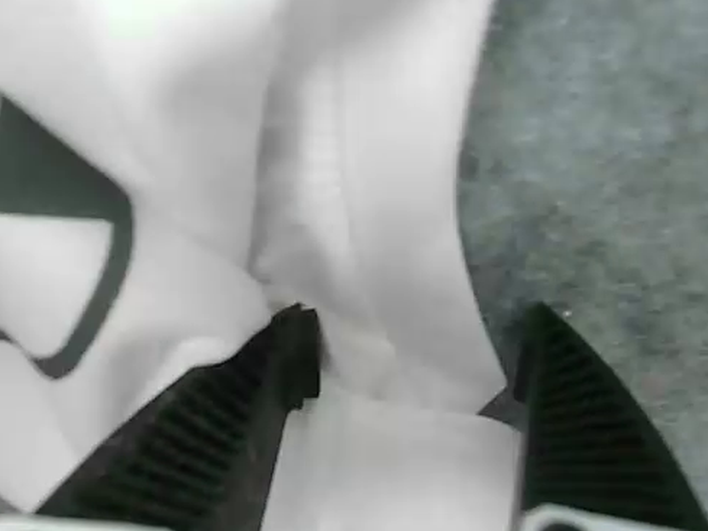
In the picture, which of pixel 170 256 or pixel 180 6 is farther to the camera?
pixel 170 256

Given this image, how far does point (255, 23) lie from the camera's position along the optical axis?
92mm

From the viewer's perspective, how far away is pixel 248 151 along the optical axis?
105 millimetres

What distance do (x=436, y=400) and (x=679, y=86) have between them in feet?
0.24

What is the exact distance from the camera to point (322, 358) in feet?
0.43

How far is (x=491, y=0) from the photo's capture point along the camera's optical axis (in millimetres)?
93

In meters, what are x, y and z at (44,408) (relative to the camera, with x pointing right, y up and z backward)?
(-0.065, -0.030, -0.141)

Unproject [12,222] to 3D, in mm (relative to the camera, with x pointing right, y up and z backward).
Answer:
(-60, 8, -115)

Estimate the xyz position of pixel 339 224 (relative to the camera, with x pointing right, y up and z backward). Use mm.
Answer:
(-2, 7, -112)

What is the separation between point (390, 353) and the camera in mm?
129

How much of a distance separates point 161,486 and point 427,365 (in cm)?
5.9

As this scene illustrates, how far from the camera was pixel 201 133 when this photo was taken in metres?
0.10

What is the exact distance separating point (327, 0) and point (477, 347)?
68 millimetres

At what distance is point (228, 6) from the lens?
3.57 inches

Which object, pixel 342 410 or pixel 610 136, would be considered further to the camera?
pixel 342 410

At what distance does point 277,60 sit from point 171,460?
5.9 centimetres

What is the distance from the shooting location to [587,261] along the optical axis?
0.382 feet

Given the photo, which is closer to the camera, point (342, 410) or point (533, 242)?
point (533, 242)

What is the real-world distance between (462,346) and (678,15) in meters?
0.07

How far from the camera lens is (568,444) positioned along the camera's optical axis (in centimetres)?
9.3

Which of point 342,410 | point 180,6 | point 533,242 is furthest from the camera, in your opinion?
point 342,410

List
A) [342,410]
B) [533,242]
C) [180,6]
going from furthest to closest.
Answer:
[342,410], [533,242], [180,6]

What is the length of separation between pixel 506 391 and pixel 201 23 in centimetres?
8.8
